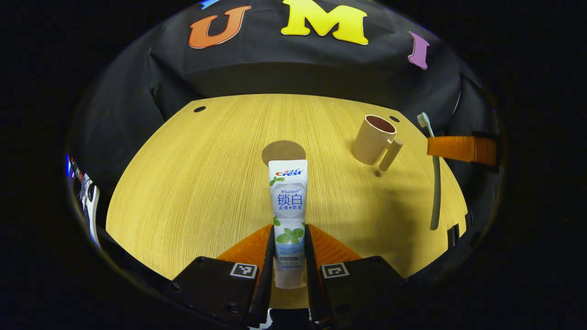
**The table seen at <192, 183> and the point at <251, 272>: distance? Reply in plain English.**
That's roughly 24.7 cm.

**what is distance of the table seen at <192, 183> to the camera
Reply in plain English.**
I'd say 23.7 cm.

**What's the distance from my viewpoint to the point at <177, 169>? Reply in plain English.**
Estimated at 25.5 cm.

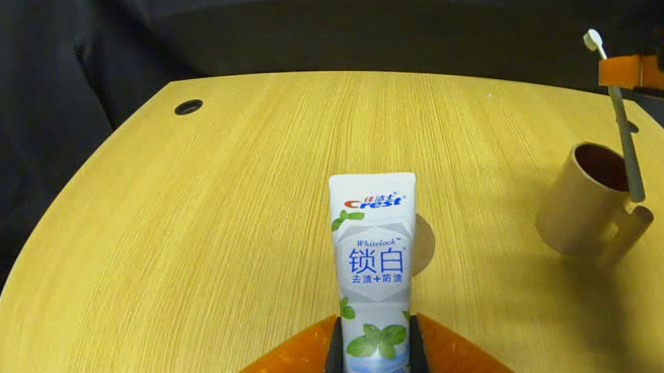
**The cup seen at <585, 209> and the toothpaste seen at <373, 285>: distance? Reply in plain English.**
That's roughly 21.2 cm.

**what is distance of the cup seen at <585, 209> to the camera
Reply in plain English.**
I'd say 20.6 cm.

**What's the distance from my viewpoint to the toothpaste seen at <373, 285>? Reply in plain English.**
Estimated at 11.7 cm.

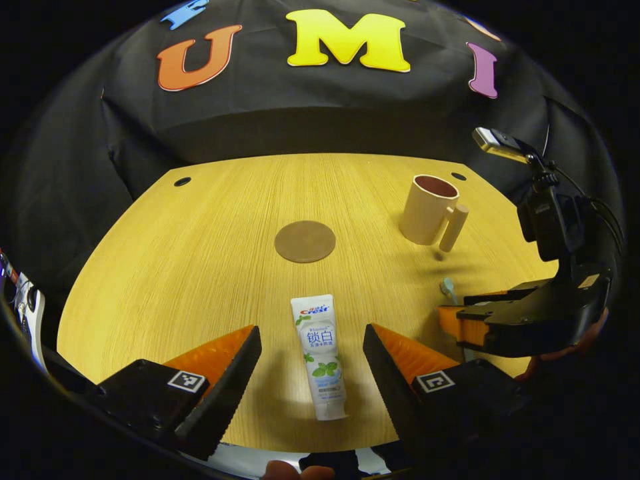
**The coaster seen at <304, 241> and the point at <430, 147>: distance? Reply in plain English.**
That's roughly 60.1 cm.

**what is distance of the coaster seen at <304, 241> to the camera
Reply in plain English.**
I'd say 30.0 cm.

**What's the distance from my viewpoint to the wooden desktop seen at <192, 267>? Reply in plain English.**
Estimated at 26.0 cm.

